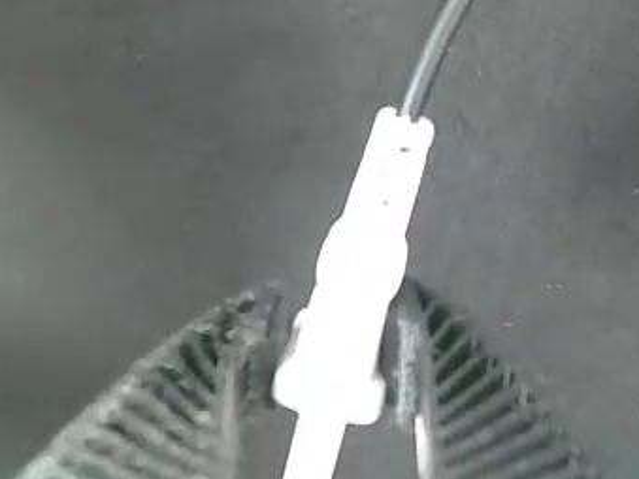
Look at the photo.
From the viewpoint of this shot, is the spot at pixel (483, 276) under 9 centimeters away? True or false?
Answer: False
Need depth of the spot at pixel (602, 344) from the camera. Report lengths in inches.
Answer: 7.9 inches
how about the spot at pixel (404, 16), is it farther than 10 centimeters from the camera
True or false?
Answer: True
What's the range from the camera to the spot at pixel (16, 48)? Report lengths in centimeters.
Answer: 20.3 centimeters
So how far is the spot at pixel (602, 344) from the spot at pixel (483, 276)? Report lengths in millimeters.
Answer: 33 millimeters
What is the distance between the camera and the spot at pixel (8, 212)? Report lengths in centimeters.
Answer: 21.7 centimeters
